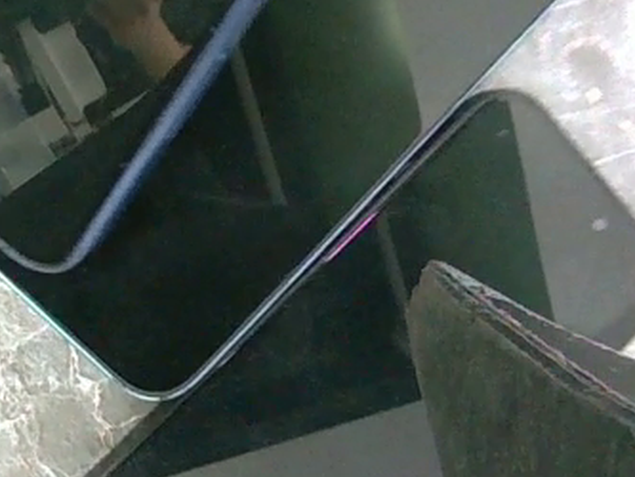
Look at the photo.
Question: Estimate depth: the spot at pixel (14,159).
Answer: Roughly 125 millimeters

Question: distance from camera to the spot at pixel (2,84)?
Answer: Roughly 118 millimeters

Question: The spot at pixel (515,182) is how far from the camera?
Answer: Roughly 205 millimeters

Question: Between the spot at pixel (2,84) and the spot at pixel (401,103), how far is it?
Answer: Roughly 99 millimeters

